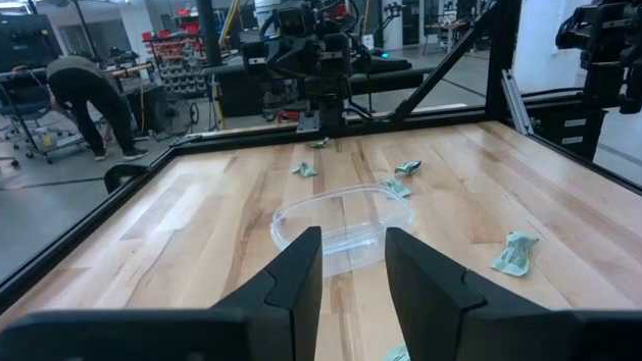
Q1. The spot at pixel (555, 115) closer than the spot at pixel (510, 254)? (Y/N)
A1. N.

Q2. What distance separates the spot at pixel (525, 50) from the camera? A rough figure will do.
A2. 287 centimetres.

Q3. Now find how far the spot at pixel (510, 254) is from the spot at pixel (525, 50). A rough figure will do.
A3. 325 centimetres.

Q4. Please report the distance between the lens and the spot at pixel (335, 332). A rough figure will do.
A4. 28 centimetres.

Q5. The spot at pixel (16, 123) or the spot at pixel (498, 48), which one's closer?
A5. The spot at pixel (498, 48).

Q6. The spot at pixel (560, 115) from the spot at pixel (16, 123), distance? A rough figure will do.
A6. 443 centimetres.

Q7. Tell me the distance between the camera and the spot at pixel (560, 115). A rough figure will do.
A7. 70 centimetres.

